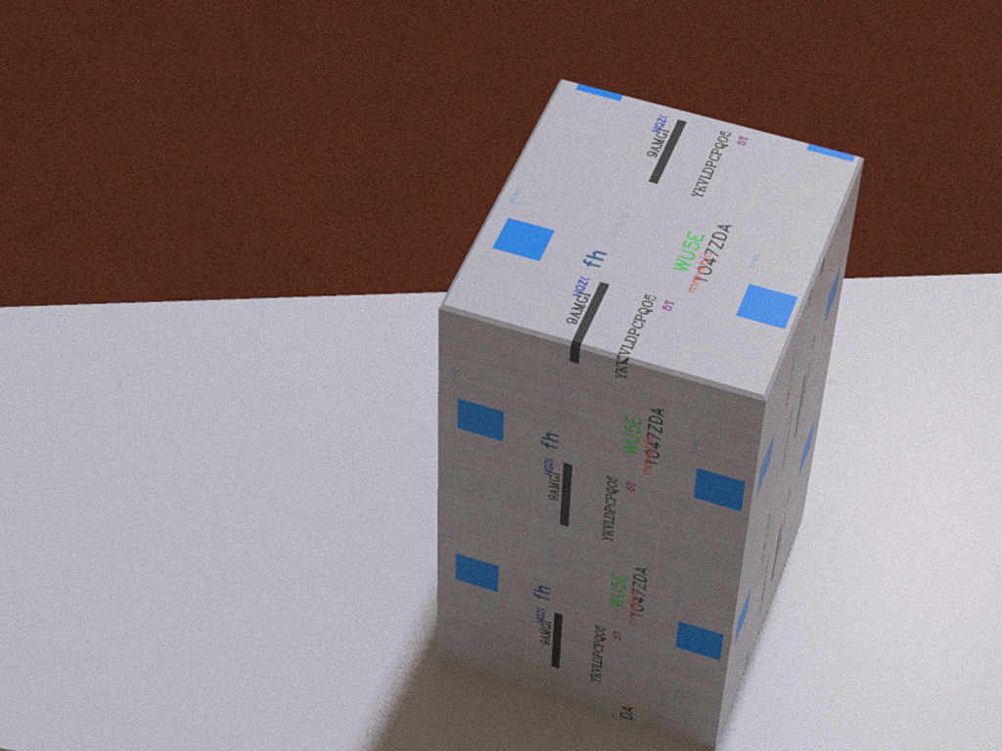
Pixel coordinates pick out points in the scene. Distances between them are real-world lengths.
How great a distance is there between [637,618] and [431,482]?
0.094m

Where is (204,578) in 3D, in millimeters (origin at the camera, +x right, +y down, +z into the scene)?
(-71, 49, 627)

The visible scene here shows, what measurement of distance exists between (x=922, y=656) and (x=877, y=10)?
120.9cm

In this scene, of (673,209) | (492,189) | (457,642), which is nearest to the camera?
(673,209)

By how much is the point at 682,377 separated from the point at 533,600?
0.296ft

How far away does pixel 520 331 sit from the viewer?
0.518 metres

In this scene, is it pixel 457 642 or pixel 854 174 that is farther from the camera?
pixel 457 642

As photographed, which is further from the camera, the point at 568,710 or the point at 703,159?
the point at 568,710

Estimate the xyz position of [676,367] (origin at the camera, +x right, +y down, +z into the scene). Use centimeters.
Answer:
(3.4, -0.2, 51.2)

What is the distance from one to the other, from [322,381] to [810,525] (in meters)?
0.130

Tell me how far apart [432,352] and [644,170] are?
14.2cm

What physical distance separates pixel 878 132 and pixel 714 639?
116.1 centimetres

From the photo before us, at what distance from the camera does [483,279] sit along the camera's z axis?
526 mm

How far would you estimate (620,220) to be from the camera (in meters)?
0.538

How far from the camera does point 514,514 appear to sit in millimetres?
561

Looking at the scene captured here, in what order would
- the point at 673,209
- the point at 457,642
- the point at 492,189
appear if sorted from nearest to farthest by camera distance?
the point at 673,209
the point at 457,642
the point at 492,189

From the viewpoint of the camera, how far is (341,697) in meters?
0.604

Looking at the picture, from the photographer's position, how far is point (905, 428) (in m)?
0.663

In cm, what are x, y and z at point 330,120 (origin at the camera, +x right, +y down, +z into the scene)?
(-11.0, -16.4, 168.7)

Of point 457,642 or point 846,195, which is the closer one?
point 846,195

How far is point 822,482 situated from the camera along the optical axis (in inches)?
25.61

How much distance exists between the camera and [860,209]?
5.389ft

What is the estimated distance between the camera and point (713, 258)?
532 mm
